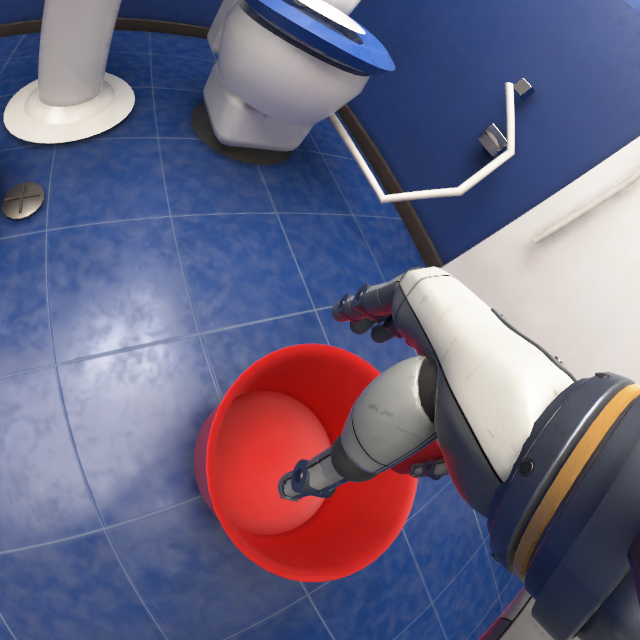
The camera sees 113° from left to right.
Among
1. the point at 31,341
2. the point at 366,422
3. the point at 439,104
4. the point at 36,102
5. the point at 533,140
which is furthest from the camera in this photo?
the point at 439,104

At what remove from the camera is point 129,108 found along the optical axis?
757 millimetres

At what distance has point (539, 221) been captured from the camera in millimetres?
855

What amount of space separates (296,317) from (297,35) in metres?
0.68

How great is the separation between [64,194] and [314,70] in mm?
671

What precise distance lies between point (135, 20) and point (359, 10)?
1136 millimetres

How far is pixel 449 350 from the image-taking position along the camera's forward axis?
0.09 meters

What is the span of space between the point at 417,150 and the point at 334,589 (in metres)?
1.51

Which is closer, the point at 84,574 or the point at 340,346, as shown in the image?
the point at 84,574

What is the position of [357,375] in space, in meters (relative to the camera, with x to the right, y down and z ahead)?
(0.066, 0.098, 0.569)

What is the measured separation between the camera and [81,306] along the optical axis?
54.5cm

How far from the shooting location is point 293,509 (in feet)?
2.03

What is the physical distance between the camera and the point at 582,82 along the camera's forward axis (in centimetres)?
60.4

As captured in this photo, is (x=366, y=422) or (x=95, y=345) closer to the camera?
(x=366, y=422)

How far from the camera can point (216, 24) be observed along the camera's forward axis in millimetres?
688

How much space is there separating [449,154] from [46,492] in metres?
1.55

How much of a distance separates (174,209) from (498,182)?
3.439 feet

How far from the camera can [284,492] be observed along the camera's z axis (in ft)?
0.49

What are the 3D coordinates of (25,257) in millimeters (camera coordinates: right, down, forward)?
(-641, -136, 495)

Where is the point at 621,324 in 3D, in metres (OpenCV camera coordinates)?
(0.916, 0.014, 0.690)

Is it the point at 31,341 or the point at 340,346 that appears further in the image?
the point at 340,346

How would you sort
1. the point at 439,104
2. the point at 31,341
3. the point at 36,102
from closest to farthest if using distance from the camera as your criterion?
the point at 31,341
the point at 36,102
the point at 439,104

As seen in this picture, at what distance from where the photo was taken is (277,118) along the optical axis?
0.76 metres
